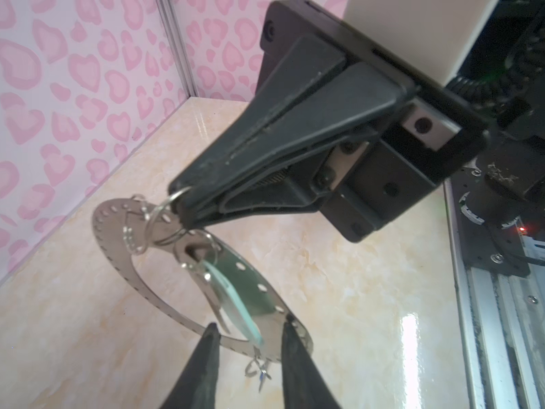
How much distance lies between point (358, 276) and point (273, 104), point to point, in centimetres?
33.9
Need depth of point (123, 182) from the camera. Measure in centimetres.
51.7
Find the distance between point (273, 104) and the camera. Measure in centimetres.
7.8
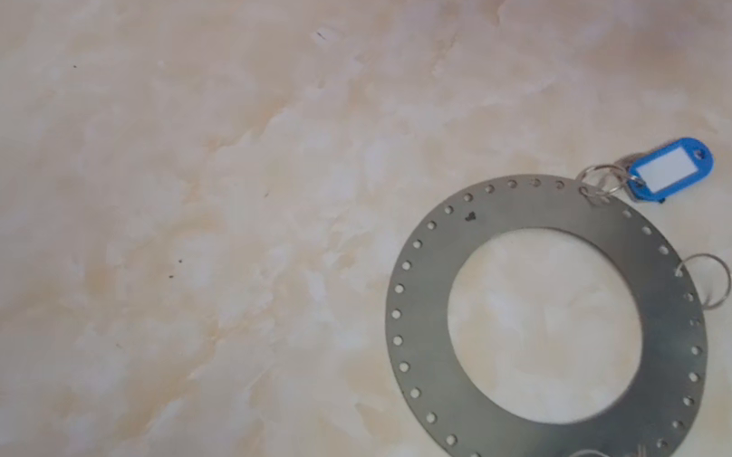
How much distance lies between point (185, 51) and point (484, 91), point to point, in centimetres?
16.4
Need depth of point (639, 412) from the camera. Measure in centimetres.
24.1
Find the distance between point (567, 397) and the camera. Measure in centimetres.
24.5
